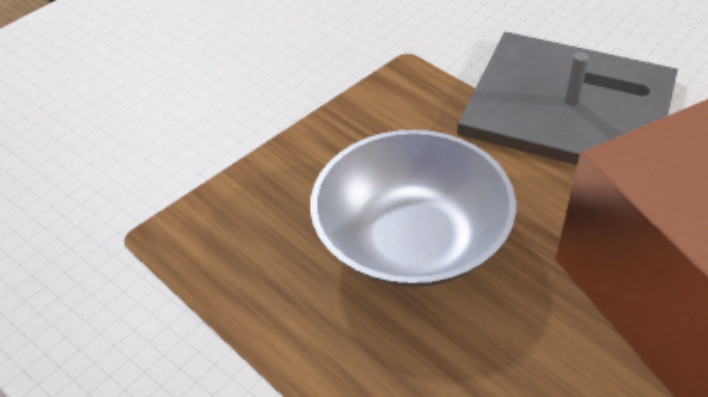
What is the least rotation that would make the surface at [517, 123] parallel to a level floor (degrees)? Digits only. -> 0
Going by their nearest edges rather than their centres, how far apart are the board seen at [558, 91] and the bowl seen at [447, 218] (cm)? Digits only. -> 3.7
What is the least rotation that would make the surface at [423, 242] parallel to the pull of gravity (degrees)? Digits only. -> 90
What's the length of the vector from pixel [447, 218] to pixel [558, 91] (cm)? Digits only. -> 11.7
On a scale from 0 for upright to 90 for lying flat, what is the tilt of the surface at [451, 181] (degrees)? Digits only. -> 44
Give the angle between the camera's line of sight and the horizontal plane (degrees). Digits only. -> 48
